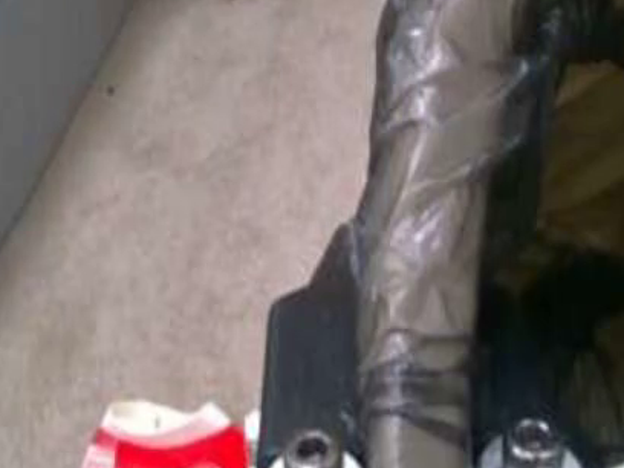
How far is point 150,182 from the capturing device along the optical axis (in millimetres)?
878

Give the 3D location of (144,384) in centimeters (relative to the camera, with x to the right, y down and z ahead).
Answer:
(-14.7, 10.0, 65.9)

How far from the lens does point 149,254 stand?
789 mm

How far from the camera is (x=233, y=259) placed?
0.752 metres

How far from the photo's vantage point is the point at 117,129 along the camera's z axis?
3.168 ft

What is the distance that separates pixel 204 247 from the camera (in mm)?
781

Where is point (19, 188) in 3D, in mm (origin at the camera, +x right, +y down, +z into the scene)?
(-344, -39, 884)

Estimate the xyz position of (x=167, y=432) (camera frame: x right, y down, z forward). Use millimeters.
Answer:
(-109, 112, 565)

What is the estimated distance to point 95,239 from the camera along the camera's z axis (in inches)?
32.61

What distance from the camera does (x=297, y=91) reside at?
3.088 feet

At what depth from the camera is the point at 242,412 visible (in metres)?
0.617

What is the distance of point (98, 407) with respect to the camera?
65.4cm
